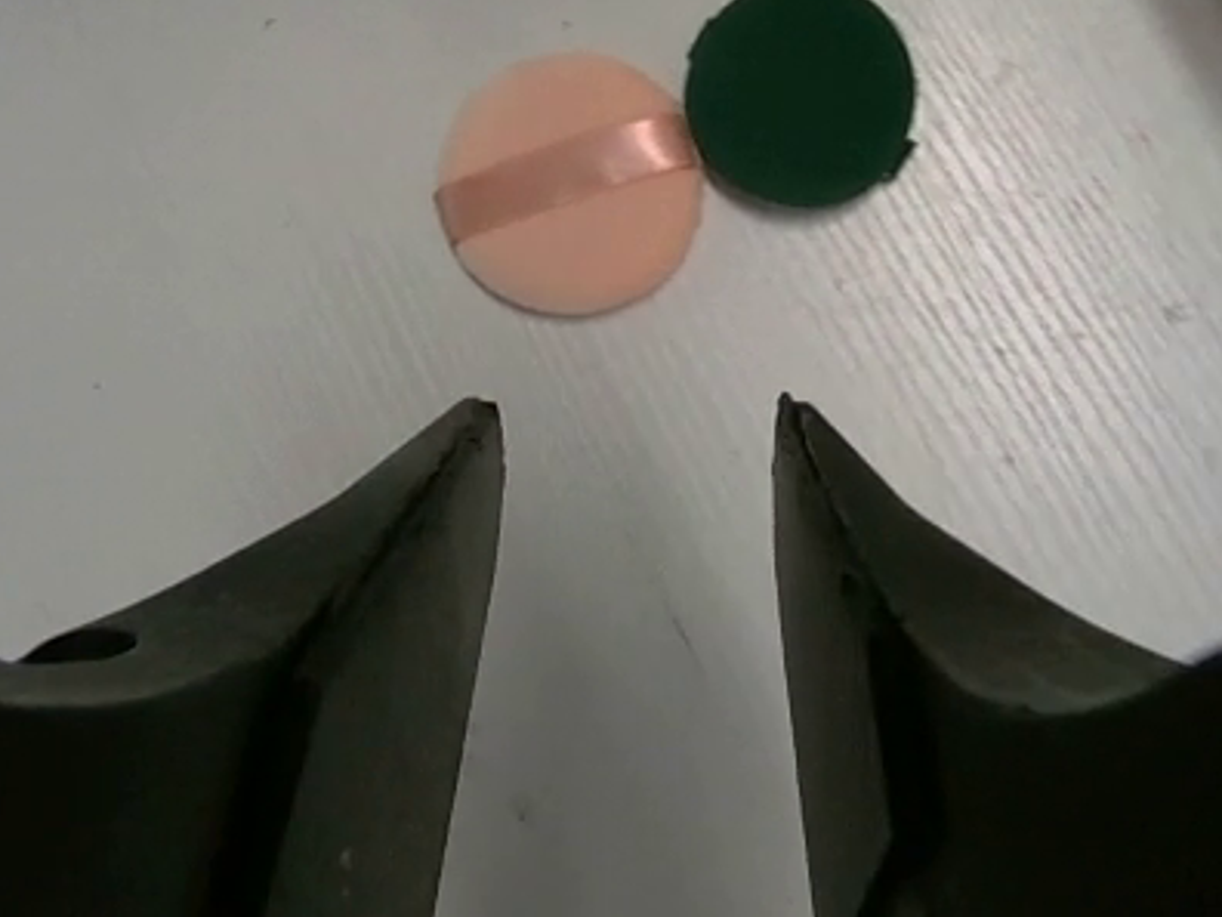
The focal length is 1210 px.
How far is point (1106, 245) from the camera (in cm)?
26.6
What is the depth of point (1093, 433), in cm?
26.2
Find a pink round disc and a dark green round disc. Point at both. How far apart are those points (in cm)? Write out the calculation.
Pink round disc: at (550, 121), depth: about 27.1 cm
Dark green round disc: at (797, 84), depth: about 26.7 cm
Gap across the image: about 5.5 cm
Depth gap = 27.1 - 26.7 = 0.4 cm
Distance = sqrt(gap across the image^2 + depth gap^2) = sqrt(5.5^2 + 0.4^2) = 5.5 cm
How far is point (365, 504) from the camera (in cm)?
10.7
